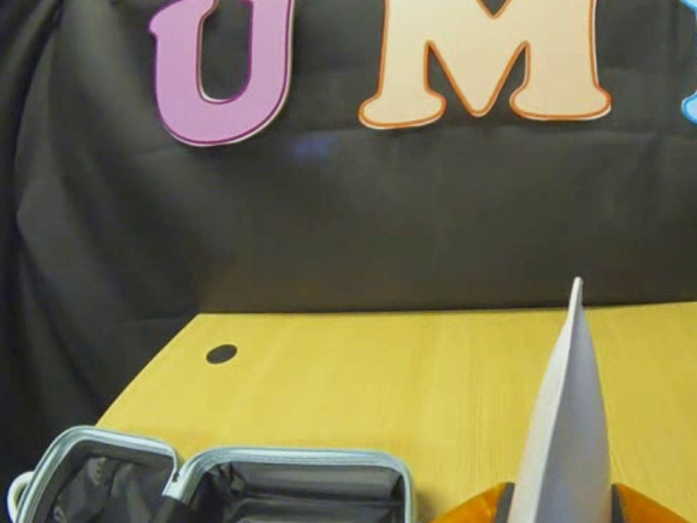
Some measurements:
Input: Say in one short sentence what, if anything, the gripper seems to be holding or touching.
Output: A pale, pointed piece rises between the orange parts, but it's unclear whether it is held or part of the gripper.
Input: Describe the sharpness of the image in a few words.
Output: Slightly soft and blurry
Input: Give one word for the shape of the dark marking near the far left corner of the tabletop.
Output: Oval
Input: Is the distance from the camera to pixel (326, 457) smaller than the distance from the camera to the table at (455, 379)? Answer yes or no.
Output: yes
